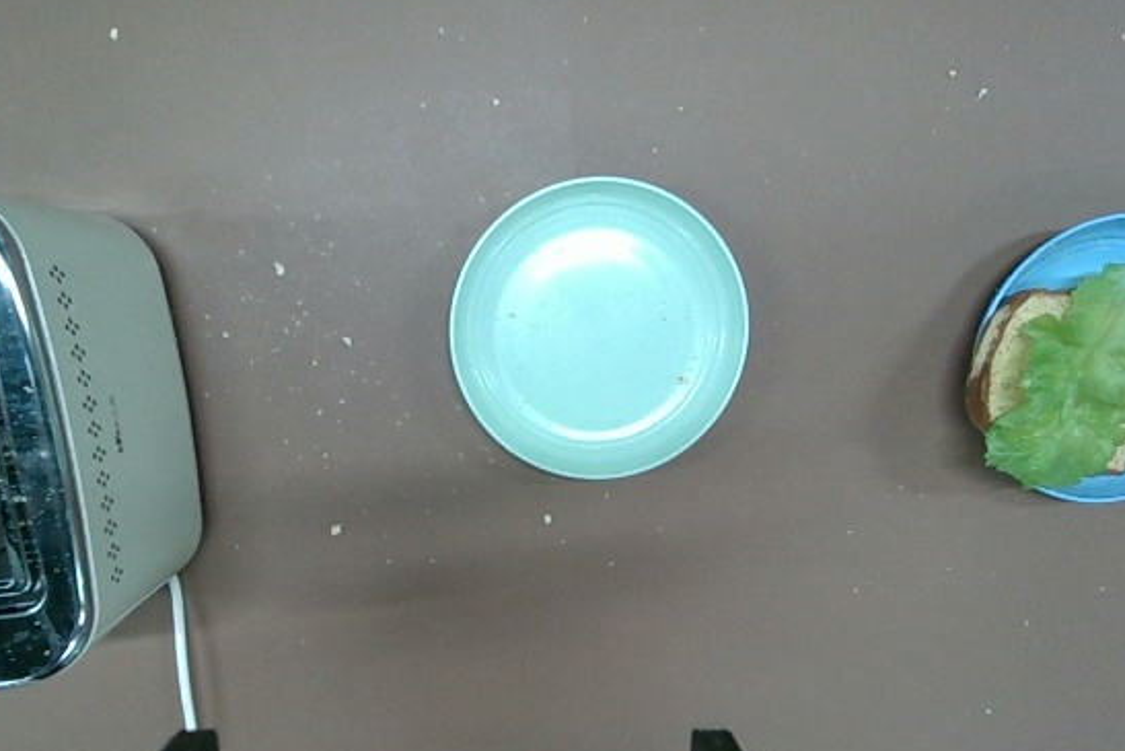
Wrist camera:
To fit around the blue plate at (599, 307), the fingers should spread 19.7 cm.
In camera coordinates, the toaster has a depth of 36.3 cm.
